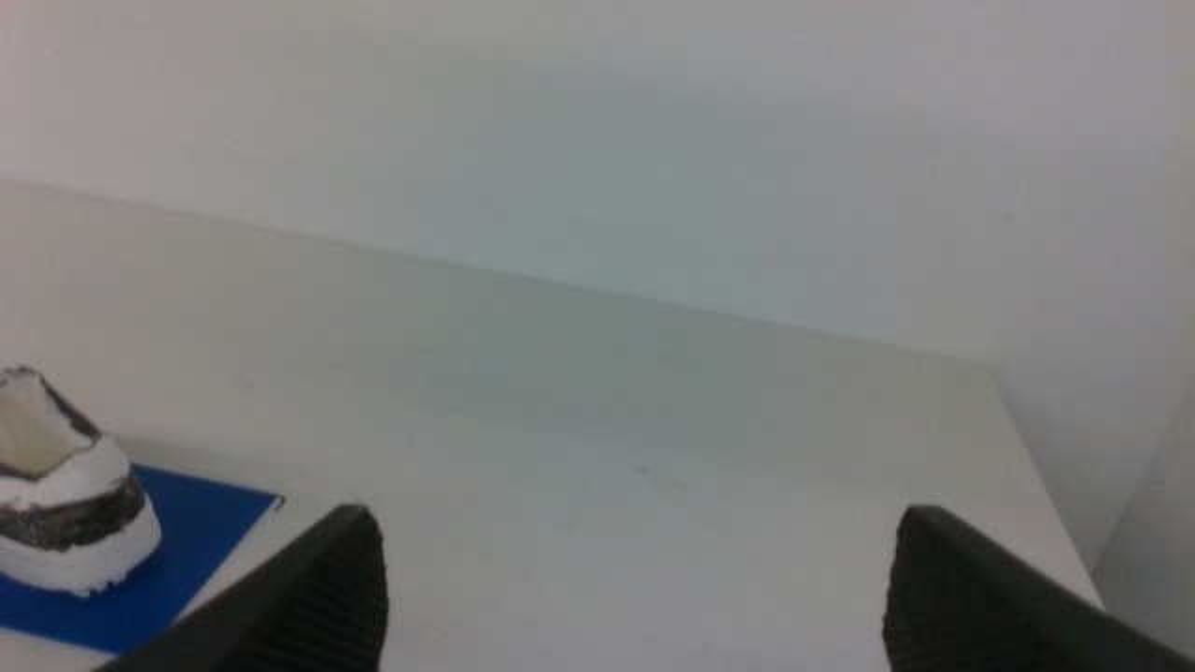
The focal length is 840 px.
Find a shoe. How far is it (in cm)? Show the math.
Position in the image: (81, 531)
Edge pixels: (80, 411), (80, 594)
Span in the image = 594 - 411 = 183 px
Actual span ≈ 7.2 cm
Distance = focal length · actual span / span in the image = 840 · 7.2 / 183 = 33.0 cm
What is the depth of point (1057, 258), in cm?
58.9
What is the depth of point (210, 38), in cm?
61.8
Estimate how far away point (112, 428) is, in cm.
44.4
